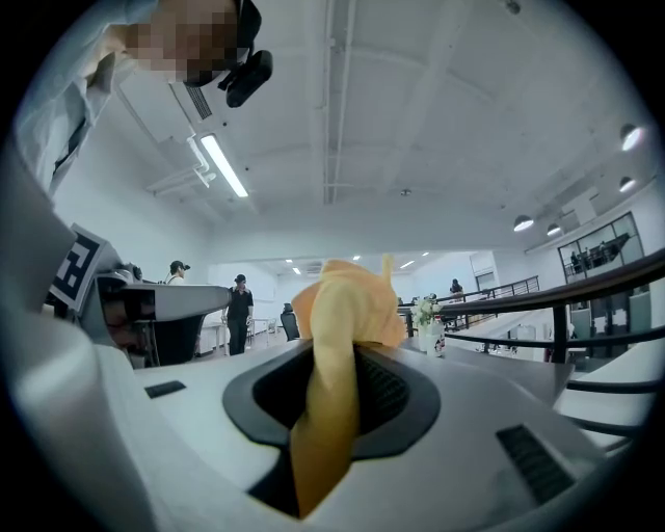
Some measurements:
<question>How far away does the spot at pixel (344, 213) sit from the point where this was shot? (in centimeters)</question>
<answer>~349.8 centimeters</answer>
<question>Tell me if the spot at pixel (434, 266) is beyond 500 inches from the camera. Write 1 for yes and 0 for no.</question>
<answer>0</answer>
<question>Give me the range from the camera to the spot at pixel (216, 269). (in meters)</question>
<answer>~3.276 meters</answer>
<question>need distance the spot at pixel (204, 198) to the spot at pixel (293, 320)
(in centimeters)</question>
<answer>~302.6 centimeters</answer>
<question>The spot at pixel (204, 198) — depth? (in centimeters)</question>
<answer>~250.4 centimeters</answer>
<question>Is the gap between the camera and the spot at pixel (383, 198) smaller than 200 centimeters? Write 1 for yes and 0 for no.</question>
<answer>0</answer>
